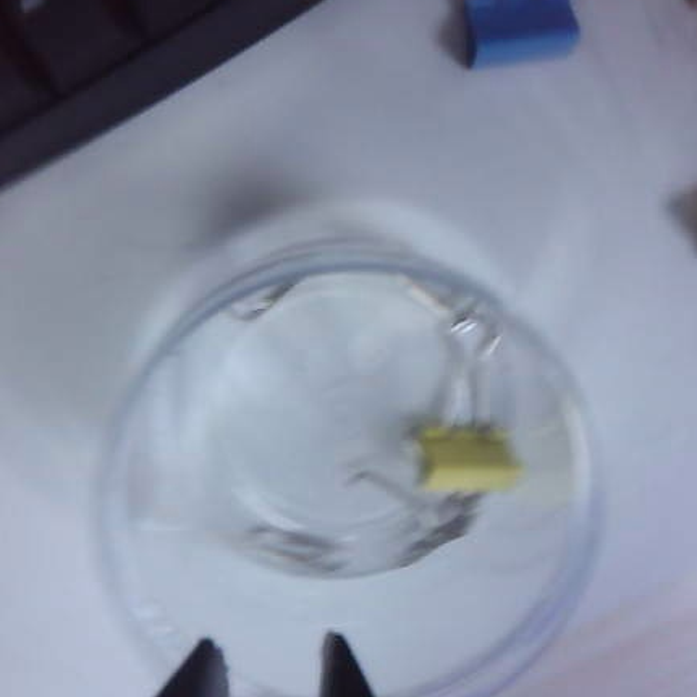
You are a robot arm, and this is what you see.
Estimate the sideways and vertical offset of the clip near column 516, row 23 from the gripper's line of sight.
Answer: 4.8 cm right / 6.5 cm up
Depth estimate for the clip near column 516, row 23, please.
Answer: ~17.5 cm
